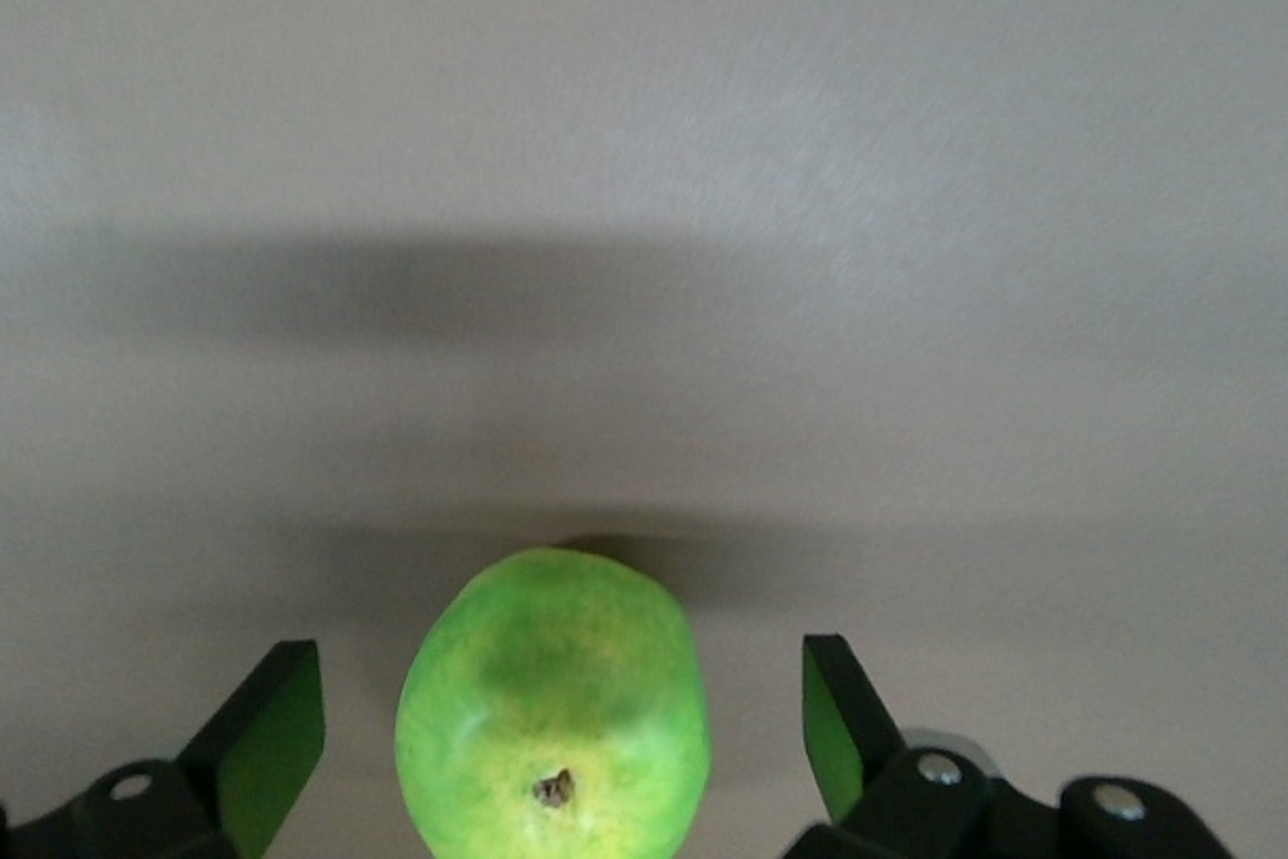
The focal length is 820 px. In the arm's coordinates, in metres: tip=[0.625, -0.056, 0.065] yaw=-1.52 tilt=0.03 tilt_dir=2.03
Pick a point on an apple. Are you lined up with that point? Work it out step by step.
Apple: pixel (553, 722)
Where the gripper would land: (571, 601)
Offset right in the image ~ -0.003 m
Offset up in the image ~ -0.017 m
Image right, in the arm's axes = (cos(yaw), sin(yaw)) = (cos(-1.52), sin(-1.52)) = (0.051, -0.999)
Image up, in the arm's axes = (-sin(yaw), cos(yaw)) = (0.999, 0.051)
Move = offset right * image right + offset up * image up = -0.003 * (0.051, -0.999) + (-0.017) * (0.999, 0.051) = (-0.017, 0.002) m
Goal = tip + move = (0.625, -0.056) + (-0.017, 0.002) = (0.608, -0.054) m
Length of the move = sqrt((-0.017)**2 + 0.002**2) = 0.017 m
Lined up (within 0.02 m)? 0.017 < 0.02, so yes
